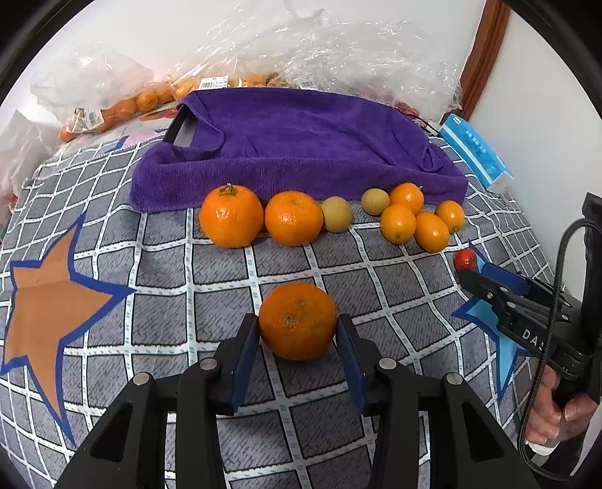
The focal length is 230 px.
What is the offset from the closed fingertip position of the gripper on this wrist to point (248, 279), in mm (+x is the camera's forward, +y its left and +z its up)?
(15, 31, 23)

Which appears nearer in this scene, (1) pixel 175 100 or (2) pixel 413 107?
(1) pixel 175 100

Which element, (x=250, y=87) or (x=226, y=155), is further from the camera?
(x=250, y=87)

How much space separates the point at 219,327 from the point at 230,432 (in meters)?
0.061

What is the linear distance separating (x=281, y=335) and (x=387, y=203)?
0.145 meters

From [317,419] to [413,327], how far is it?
0.289 ft

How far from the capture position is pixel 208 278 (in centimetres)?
14.0

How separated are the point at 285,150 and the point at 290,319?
18.8 centimetres

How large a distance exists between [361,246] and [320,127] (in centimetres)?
18.8

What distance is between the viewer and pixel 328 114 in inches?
11.33

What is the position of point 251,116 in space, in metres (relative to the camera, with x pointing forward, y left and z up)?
(0.260, 0.060, 0.192)

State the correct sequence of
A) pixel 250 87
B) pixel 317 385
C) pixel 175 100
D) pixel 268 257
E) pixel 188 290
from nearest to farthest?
1. pixel 317 385
2. pixel 188 290
3. pixel 268 257
4. pixel 250 87
5. pixel 175 100

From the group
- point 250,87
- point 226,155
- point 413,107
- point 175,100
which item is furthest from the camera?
point 413,107

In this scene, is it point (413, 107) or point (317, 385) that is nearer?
point (317, 385)

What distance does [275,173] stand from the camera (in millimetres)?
164

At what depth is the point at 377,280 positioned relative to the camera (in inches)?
6.35

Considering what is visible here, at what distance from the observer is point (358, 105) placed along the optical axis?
286 mm

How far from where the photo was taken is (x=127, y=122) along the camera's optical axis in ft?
0.793

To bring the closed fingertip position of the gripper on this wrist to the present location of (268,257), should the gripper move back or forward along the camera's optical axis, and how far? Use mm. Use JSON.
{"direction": "forward", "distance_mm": 27}

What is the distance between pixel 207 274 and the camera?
0.142m

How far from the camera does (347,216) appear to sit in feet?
0.550

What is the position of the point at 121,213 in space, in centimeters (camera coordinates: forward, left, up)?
(14.8, 14.5, 3.9)

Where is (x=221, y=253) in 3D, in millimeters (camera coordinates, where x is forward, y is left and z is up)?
(152, 51, 5)

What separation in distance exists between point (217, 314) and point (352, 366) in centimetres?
8.5

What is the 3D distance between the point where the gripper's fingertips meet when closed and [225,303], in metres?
0.044

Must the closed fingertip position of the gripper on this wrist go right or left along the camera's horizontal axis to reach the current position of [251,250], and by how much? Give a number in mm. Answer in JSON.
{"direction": "left", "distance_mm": 31}

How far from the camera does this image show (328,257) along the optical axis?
165mm
